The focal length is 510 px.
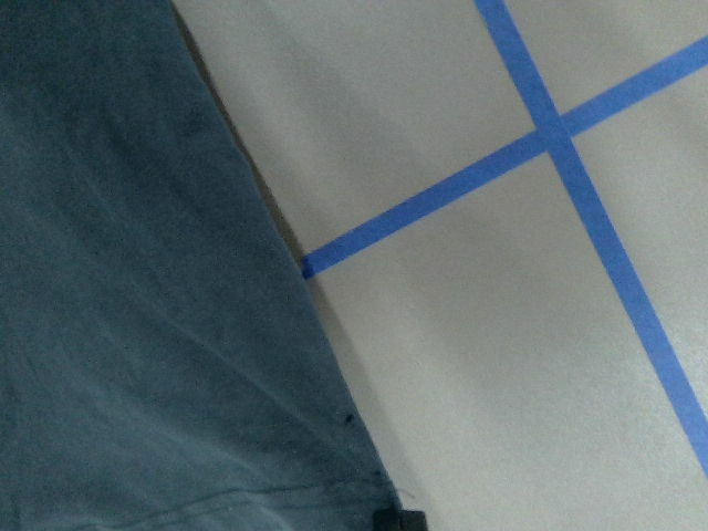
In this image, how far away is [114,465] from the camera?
0.771 ft

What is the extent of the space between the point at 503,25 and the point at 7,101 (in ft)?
0.686

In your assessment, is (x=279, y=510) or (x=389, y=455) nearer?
(x=279, y=510)

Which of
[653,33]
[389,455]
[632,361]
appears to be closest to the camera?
[653,33]

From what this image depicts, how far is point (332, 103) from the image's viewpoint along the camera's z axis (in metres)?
0.216

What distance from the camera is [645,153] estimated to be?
0.204m

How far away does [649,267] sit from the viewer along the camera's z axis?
211 mm

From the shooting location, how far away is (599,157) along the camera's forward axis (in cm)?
20.6

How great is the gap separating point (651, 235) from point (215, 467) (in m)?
0.208

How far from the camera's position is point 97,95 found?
0.216 metres

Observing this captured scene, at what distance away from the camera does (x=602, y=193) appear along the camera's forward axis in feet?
0.684

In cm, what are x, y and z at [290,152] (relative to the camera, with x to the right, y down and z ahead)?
(-2.8, -4.8, 22.2)

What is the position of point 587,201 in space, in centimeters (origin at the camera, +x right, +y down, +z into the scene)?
(9.5, -2.5, 21.0)

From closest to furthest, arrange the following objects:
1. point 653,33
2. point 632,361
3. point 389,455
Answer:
point 653,33 → point 632,361 → point 389,455

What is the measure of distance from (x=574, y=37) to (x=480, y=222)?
0.081 meters

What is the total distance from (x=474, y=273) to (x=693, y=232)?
8.8 centimetres

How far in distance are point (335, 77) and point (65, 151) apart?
12.0 centimetres

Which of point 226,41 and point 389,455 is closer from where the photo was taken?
point 226,41

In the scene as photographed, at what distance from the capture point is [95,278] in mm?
223

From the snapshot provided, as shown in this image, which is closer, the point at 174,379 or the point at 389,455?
the point at 174,379

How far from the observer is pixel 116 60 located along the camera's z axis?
215 mm

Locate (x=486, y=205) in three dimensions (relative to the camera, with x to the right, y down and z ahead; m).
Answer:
(0.055, -0.025, 0.215)

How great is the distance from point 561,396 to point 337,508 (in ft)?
0.350
